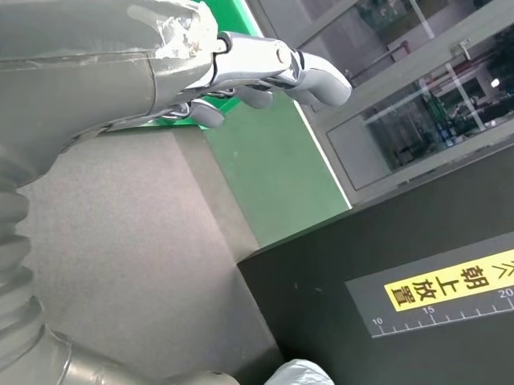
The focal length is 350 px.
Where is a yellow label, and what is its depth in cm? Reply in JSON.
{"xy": [506, 269], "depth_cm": 21.5}
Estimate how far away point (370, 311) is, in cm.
26.6
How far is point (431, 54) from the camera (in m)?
2.28
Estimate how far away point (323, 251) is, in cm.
27.8
